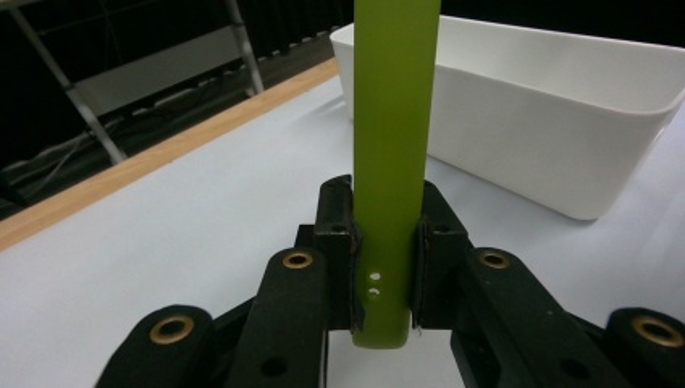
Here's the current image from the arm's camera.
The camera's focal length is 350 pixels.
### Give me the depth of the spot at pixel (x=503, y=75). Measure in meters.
The depth is 0.325 metres.

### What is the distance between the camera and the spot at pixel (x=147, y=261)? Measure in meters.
The depth is 0.287 metres.

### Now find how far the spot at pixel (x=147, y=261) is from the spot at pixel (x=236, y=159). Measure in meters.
Somewhere around 0.139 metres.

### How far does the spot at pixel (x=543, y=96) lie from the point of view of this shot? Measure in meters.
It's about 0.215 metres away.

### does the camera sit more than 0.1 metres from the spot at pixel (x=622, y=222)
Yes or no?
Yes.

